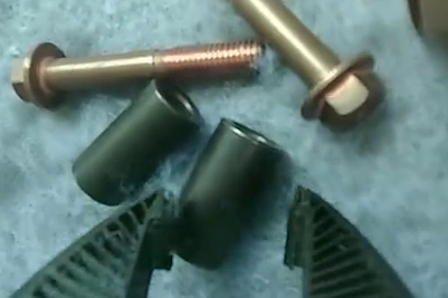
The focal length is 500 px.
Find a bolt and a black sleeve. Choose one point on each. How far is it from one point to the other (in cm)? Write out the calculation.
Bolt: at (137, 65), depth ≈ 14.0 cm
Black sleeve: at (226, 176), depth ≈ 12.0 cm
Gap across the image ≈ 3.7 cm
Depth gap = 14.0 − 12.0 = 2.0 cm
Total distance = √(gap across the image² + depth gap²) = √(3.7² + 2.0²) = 4.2 cm
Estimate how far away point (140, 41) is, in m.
0.150
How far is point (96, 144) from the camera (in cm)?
13.7
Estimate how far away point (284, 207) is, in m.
0.128
